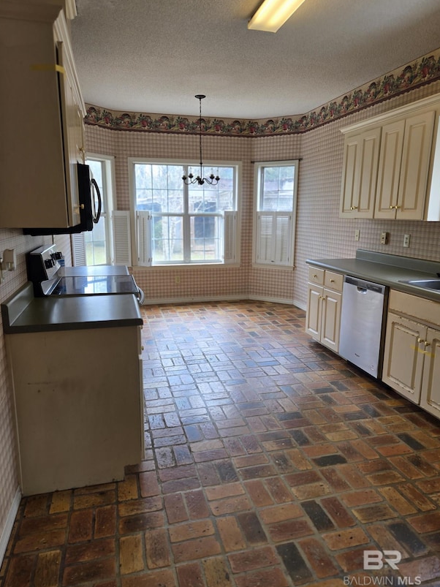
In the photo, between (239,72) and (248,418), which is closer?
(248,418)

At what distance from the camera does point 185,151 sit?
5.72 m

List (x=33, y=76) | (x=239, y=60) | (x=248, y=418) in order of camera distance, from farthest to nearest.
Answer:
(x=239, y=60) → (x=248, y=418) → (x=33, y=76)

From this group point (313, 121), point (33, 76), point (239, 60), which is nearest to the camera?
point (33, 76)

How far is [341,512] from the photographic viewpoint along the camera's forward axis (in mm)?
1894

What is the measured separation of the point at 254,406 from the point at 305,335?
1818 millimetres

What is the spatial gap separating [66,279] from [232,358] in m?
1.70

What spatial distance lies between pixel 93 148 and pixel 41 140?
12.1ft

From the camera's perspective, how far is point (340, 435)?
2.55m

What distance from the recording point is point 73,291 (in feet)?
8.46

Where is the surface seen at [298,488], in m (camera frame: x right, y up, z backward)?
(0.41, -1.02, -2.05)

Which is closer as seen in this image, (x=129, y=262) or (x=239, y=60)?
(x=239, y=60)

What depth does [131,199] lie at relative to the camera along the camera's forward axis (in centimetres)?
560

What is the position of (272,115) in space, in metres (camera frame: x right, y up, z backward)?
(0.75, 2.51, -5.59)

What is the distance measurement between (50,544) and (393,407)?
2384 mm

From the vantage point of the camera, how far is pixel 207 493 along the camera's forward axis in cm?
202

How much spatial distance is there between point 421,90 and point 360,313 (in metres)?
2.03

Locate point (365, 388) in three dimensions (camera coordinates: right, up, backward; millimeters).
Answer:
(1195, -780, -3233)

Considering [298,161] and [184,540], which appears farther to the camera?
[298,161]

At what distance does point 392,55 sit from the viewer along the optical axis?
134 inches

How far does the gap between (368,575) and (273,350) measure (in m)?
2.54

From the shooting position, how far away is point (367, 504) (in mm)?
1942

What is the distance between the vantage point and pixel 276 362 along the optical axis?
147 inches
